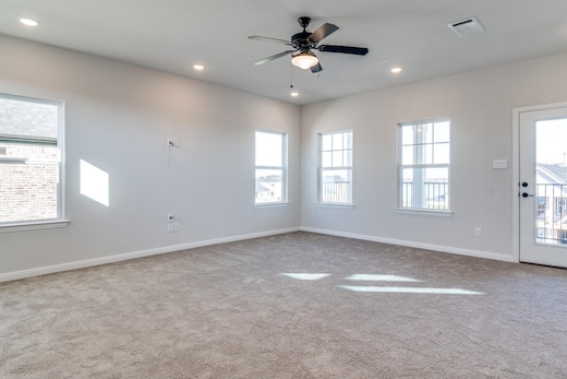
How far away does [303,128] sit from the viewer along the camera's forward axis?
698 cm

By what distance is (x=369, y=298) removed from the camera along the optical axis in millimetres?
3095

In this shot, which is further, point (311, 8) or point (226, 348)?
point (311, 8)

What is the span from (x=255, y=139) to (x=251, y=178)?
0.76m

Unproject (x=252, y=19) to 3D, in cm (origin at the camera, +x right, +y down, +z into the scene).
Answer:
(-31, -170, 321)

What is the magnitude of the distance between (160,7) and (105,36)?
108 centimetres

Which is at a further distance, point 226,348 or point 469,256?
point 469,256

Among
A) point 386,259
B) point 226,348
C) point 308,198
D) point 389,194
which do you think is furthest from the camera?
point 308,198

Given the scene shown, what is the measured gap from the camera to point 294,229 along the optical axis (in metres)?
6.95

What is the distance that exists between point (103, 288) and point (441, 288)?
137 inches

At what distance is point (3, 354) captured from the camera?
2.19m

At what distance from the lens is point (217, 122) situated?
5.60 meters

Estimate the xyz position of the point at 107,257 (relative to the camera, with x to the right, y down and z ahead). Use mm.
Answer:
(-2365, 905, 4462)

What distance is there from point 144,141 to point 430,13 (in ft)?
13.0

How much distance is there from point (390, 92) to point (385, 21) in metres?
2.52

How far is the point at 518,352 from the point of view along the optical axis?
6.99 feet

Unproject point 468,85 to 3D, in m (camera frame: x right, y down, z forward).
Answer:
(2.76, -1.55, 4.74)

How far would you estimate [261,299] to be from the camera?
3.10m

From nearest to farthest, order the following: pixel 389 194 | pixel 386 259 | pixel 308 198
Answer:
pixel 386 259 → pixel 389 194 → pixel 308 198

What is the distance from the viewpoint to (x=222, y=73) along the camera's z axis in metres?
4.97

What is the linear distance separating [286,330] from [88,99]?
3816mm

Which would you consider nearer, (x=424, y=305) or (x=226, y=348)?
(x=226, y=348)

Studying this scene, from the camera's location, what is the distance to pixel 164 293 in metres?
3.28
